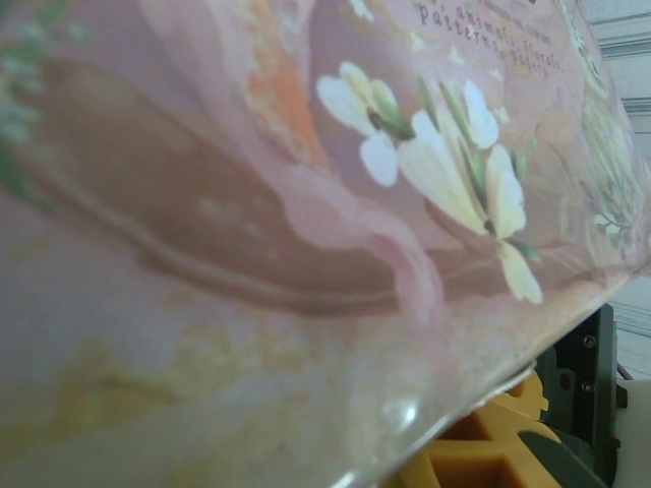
Prompt: Find the distance between pixel 569,181 and the camera. In centimetres, please.
Response: Around 10.9 cm.

Prompt: distance from camera to pixel 504,57 in centimetres?
Response: Around 9.7 cm.

Prompt: How far into the scene is pixel 473,71, counting from the camera in centimetres?
Response: Around 9.0 cm.

Prompt: distance camera pixel 429,70
In centimetres, please.
Response: Around 8.2 cm.

Prompt: Tell me how far into the scene pixel 370,296 sits, measured from the camera. In centimetres, please.
Response: Around 6.7 cm.

Prompt: Tell me how far into the scene pixel 386,165 sits, measured from the camera. In centimetres, please.
Response: Around 7.4 cm.

Prompt: Please tell me the depth of pixel 595,445 as seen from the camera. In centimetres, please.
Response: Around 12.2 cm.

